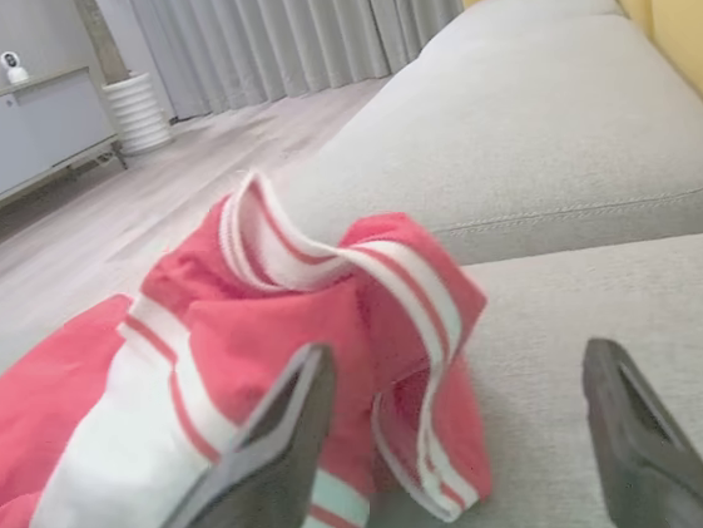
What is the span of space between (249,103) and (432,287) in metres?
4.174

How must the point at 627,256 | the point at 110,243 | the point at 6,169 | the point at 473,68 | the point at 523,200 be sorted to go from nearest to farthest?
the point at 627,256 → the point at 523,200 → the point at 473,68 → the point at 110,243 → the point at 6,169

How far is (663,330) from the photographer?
0.264m

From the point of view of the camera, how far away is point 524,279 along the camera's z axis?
356 mm

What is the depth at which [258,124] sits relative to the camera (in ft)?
11.201

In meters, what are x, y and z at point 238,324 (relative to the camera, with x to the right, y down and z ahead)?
(-0.030, 0.017, 0.173)

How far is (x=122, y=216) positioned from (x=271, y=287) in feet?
7.943

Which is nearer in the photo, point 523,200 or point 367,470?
point 367,470

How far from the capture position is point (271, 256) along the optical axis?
17.0cm

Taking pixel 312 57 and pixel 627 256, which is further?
pixel 312 57

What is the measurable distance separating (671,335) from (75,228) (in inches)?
97.90

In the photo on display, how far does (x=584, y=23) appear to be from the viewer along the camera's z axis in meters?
1.271

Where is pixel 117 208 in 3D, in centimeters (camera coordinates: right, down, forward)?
(-88.2, -20.4, 254.7)

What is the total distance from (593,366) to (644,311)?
0.214 m

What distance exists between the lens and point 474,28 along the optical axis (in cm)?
166.1

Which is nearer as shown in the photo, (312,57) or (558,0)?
(558,0)

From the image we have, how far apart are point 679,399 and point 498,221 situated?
1.168 ft

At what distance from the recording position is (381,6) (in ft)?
12.019

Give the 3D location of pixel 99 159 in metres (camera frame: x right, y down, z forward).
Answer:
(-1.287, -0.530, 3.487)

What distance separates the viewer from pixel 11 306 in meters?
1.856

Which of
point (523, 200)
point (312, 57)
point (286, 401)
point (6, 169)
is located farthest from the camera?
point (312, 57)

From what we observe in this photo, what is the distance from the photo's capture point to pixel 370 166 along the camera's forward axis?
28.28 inches
